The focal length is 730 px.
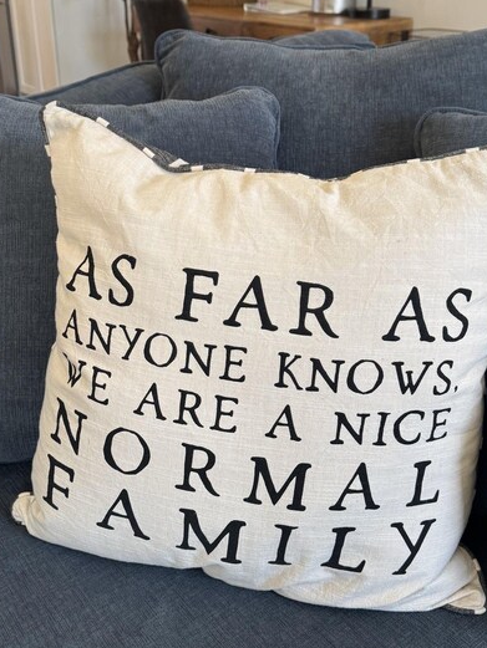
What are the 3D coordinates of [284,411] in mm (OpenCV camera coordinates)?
(38, 79, 688)

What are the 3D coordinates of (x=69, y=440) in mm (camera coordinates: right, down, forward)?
(-180, 119, 769)

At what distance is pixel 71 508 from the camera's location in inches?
30.7

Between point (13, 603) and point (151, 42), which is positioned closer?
point (13, 603)

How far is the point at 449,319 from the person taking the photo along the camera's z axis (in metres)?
0.67

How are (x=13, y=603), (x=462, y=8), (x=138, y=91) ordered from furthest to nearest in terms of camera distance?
(x=462, y=8) > (x=138, y=91) > (x=13, y=603)

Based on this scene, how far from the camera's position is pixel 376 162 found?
38.0 inches

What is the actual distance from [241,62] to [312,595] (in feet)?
2.33

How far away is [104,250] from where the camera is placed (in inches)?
28.3

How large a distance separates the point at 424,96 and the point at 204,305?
475 mm

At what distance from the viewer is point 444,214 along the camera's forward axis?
66 cm

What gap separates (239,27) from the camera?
2.99 metres

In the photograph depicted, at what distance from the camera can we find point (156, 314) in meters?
0.70

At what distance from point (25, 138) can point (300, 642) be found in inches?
25.7

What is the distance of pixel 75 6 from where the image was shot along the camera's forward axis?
4.10 m

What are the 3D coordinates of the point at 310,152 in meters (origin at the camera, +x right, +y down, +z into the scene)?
(0.09, -0.24, 0.99)

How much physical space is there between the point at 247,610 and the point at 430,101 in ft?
2.15

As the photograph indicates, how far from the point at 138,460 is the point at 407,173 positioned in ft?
1.25

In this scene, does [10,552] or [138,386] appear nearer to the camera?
[138,386]

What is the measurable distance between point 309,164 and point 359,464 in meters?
0.46

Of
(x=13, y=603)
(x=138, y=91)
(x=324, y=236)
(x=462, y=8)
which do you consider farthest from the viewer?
(x=462, y=8)

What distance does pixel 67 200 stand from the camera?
2.43 feet
